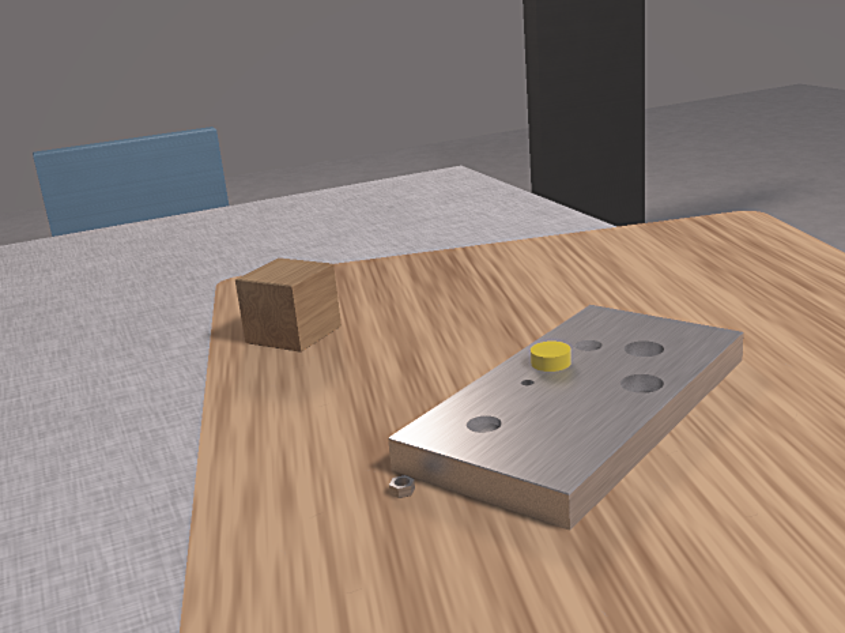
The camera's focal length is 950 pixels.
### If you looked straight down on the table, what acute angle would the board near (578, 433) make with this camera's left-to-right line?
51°

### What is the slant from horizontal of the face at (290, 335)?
90°

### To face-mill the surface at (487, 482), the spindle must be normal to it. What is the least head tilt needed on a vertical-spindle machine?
90°

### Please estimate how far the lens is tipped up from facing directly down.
69°

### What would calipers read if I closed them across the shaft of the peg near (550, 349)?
2cm

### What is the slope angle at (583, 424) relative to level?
0°

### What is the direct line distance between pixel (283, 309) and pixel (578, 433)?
22cm

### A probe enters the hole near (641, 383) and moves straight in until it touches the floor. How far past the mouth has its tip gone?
1cm

